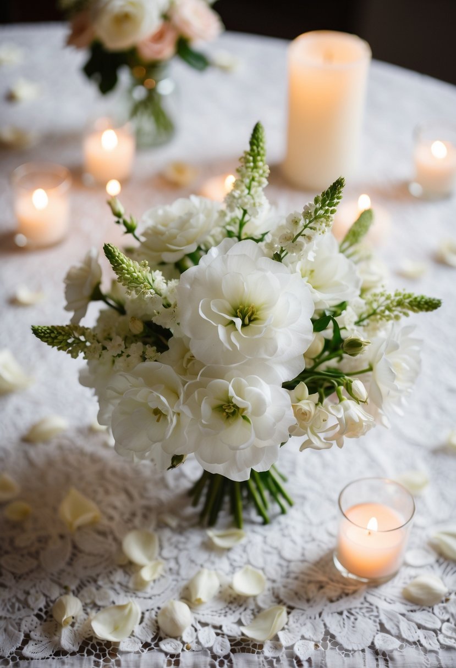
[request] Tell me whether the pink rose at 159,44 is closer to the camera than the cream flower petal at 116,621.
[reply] no
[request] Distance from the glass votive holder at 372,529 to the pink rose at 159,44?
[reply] about 574 mm
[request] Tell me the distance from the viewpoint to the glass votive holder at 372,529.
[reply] about 765 mm
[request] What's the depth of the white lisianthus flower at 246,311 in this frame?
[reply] about 677 mm
